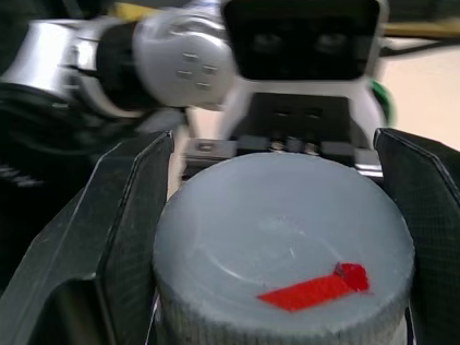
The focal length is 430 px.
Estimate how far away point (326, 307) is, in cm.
6.5
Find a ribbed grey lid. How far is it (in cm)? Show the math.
Pixel: (280, 265)
Endpoints: (154, 271), (412, 271)
Span in the image = 412 - 154 = 258 px
Real span ~ 4.4 cm
Distance from the camera = focal length * real span / span in the image = 430 * 4.4 / 258 = 7.3 cm
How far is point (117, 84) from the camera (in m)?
0.27
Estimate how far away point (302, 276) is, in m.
0.07
